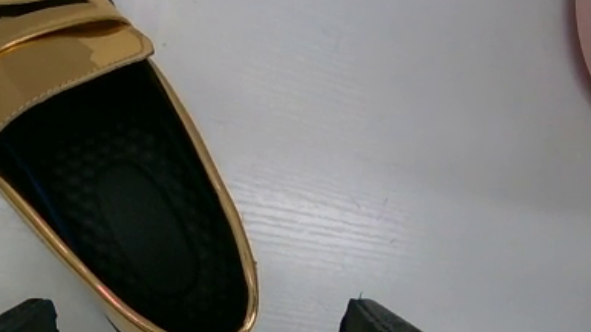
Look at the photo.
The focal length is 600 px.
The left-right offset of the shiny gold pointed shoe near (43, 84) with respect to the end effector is six centimetres left.
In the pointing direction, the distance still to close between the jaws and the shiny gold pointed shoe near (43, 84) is nine centimetres.
